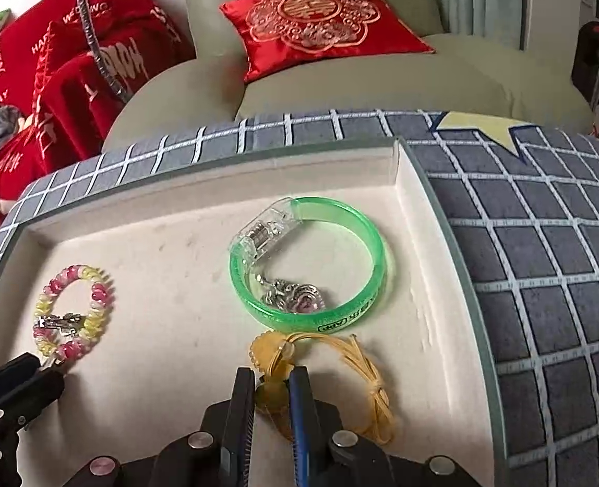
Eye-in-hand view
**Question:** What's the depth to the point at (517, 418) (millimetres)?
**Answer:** I'd estimate 101mm.

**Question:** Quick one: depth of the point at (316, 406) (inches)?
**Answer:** Around 3.5in.

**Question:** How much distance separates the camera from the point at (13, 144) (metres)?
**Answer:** I'd estimate 0.770m.

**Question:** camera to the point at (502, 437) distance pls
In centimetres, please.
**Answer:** Approximately 7.4cm.

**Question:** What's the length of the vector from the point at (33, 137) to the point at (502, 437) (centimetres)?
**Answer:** I'd say 113.3cm.

